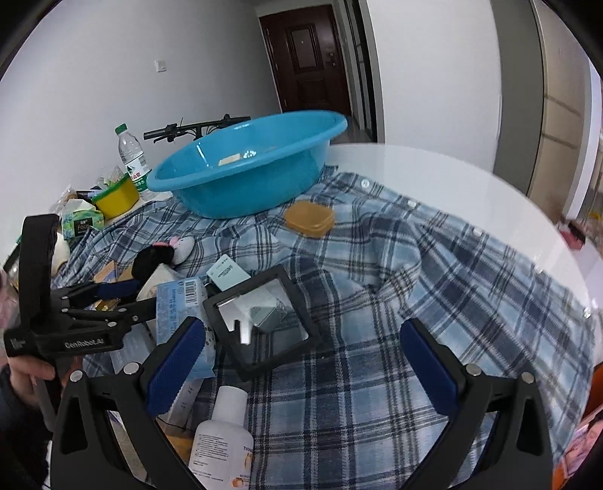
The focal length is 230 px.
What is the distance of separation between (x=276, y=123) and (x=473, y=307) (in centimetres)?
48.7

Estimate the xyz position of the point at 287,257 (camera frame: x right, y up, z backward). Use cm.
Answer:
(-1.3, -0.5, -22.2)

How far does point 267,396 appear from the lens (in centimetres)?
15.0

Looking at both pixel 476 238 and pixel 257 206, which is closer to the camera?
pixel 476 238

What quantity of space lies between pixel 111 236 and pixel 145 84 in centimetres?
110.6

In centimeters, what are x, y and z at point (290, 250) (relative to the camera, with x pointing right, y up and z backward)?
(-1.0, 0.1, -24.1)

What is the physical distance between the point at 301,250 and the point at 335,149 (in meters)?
0.328

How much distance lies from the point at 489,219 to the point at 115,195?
31.48 inches

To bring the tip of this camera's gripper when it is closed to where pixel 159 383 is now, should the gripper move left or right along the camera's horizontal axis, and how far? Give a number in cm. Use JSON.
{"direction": "left", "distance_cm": 5.1}

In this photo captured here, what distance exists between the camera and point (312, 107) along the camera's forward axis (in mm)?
3520

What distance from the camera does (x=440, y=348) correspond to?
7.3cm

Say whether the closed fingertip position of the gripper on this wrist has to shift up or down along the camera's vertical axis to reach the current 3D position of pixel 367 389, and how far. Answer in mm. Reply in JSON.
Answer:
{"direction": "down", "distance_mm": 61}

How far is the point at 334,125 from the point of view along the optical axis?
290 mm

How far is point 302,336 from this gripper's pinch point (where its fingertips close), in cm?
5.4

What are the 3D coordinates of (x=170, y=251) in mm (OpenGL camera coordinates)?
(-160, 0, -255)

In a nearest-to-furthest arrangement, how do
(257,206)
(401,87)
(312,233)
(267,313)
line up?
(267,313) < (312,233) < (257,206) < (401,87)

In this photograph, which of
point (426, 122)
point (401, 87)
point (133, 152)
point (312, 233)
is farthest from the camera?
point (426, 122)

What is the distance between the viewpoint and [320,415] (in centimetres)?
13.1

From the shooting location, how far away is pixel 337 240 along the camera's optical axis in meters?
0.263

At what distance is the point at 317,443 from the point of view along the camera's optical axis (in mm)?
116

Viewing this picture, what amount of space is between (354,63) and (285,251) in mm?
3262

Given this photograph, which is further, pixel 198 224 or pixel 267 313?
pixel 198 224

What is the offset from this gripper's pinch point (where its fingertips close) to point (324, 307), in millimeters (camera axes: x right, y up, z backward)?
(19, -10, -61)

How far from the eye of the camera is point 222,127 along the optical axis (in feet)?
2.865

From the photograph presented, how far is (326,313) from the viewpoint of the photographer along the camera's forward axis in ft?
0.609

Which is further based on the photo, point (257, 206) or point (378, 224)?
point (257, 206)

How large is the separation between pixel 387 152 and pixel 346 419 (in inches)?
18.50
